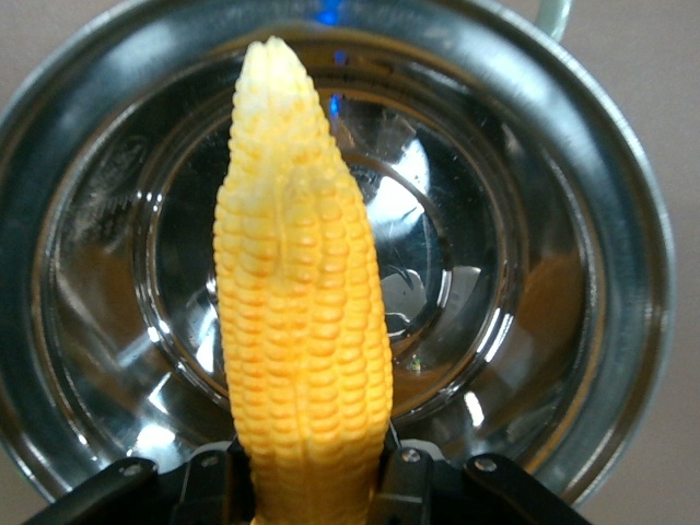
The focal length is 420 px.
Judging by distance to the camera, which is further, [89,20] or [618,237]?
[89,20]

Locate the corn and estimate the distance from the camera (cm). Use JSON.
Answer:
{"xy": [301, 317], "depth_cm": 10.5}

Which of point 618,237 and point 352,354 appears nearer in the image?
point 352,354

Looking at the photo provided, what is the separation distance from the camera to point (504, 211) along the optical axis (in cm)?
19.7

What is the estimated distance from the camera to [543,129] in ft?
0.433

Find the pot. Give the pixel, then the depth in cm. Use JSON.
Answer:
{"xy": [613, 219], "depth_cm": 13.8}

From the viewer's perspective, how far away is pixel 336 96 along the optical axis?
7.49 inches

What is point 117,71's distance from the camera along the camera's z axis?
0.429 ft

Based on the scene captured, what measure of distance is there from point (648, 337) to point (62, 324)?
233mm

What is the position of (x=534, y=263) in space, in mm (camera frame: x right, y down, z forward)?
(82, -1, 191)

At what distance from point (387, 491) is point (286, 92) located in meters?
0.096

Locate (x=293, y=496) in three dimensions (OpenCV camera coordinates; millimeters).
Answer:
(-16, 64, 116)

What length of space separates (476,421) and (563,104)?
0.447 feet

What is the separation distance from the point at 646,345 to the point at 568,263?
39 millimetres

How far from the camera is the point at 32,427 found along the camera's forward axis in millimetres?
165

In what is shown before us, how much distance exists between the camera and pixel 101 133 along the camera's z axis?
147mm

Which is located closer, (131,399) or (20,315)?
(20,315)

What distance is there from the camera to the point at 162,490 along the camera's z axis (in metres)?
0.106

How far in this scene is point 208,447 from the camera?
0.406 ft
